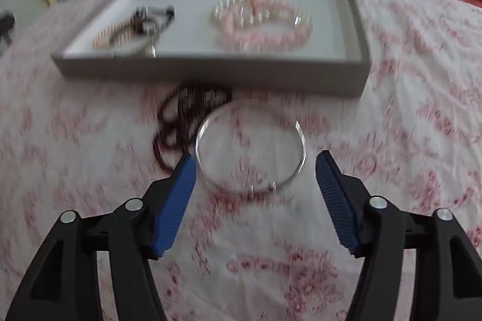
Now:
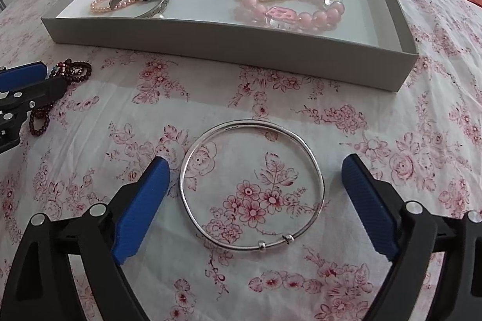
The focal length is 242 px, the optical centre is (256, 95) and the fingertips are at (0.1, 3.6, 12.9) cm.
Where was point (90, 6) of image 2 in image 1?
[93, 42]
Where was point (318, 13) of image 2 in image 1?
[287, 34]
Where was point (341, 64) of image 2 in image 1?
[302, 78]
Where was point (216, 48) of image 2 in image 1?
[198, 74]
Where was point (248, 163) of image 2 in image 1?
[226, 166]
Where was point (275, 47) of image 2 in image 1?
[249, 68]
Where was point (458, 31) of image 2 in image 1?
[433, 29]
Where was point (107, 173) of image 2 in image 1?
[115, 183]
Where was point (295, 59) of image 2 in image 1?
[266, 77]
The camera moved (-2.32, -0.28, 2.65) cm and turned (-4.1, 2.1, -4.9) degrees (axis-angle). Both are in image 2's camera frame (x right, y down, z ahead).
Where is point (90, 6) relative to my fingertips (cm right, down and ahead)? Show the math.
In image 1: (93, 42)
Lens distortion: too large to triangulate
Depth ≈ 20.9 cm
Right of the camera ≈ -18.4 cm
Down from the camera ≈ -9.9 cm
Offset = (right, down, depth) - fingertips = (-18.4, -9.9, 20.9) - (0.1, 3.6, 12.9) = (-18.5, -13.5, 8.0) cm
Is that point where the fingertips would close? no
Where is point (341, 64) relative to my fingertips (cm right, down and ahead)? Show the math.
In image 1: (302, 78)
Lens distortion: small
Without the rotation = (302, 78) rotated by (4.1, -2.1, 4.9) degrees = (295, 64)
Parallax in x = 295 - 341 = -46 px
Pixels from centre = 295 - 256 = 39 px
Depth = (focal length × move right - pixels from centre × move ahead) / parallax = (242 × (-2.32) - 39 × 2.65) / (-46) = (-561.44 - 103.35) / (-46) = -664.79 / (-46) = 14.5 cm
Right of the camera ≈ 5.3 cm
Down from the camera ≈ -1.9 cm
Offset = (right, down, depth) - fingertips = (5.3, -1.9, 14.5) - (0.1, 3.6, 12.9) = (5.2, -5.5, 1.6) cm
Is that point where the fingertips would close? no
